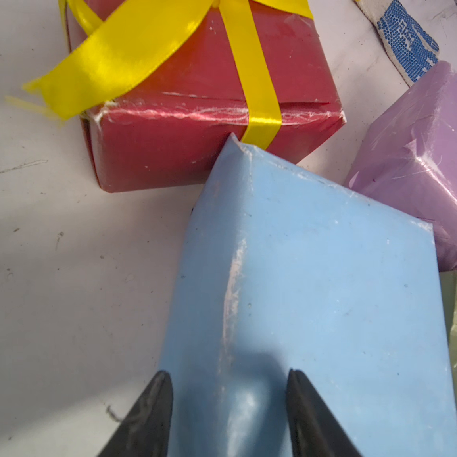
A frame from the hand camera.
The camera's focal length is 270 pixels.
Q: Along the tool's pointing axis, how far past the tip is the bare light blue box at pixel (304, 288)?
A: around 2.4 centimetres
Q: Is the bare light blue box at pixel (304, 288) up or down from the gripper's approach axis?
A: up
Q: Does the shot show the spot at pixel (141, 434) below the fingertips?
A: yes
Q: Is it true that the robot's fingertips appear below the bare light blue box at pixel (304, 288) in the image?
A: yes
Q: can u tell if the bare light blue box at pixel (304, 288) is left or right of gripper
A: right
